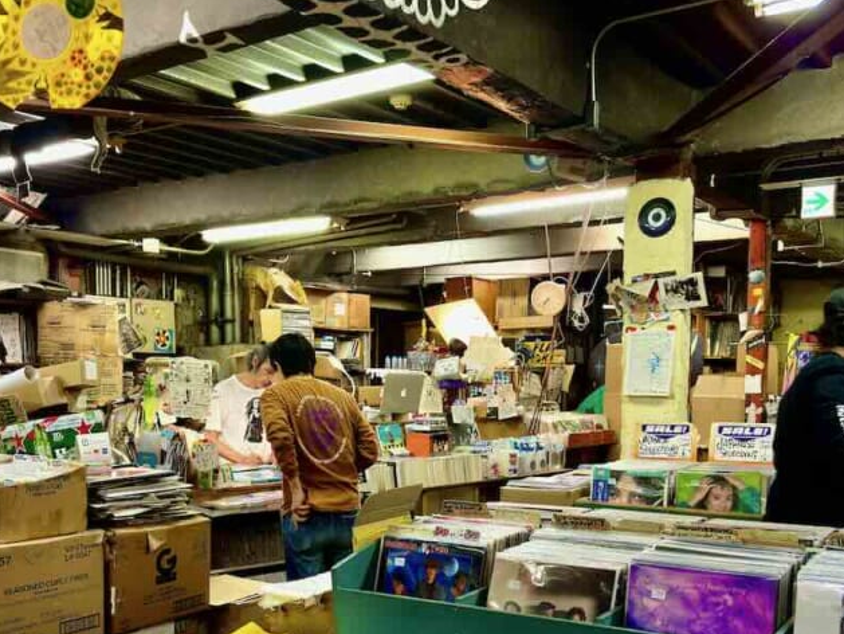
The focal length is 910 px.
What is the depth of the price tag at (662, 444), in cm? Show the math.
Edge pixels: (636, 446), (694, 446)
Real size ≈ 25.9 cm
Size in pixels = 694 - 636 = 58 px
Distance = focal length · real size / size in pixels = 910 · 25.9 / 58 = 406.4 cm
